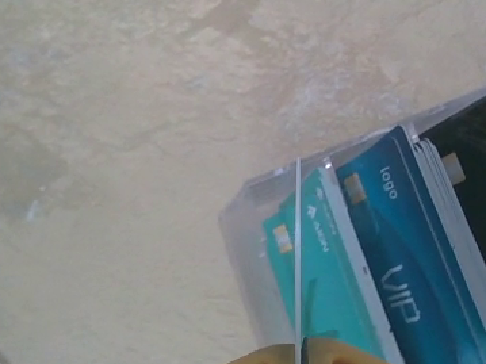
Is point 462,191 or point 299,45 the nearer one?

Point 462,191.

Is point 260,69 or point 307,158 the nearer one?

Point 307,158.

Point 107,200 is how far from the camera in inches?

About 10.3 inches.

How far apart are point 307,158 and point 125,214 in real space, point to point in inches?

About 3.6 inches.

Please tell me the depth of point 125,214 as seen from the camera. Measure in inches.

About 10.2 inches.

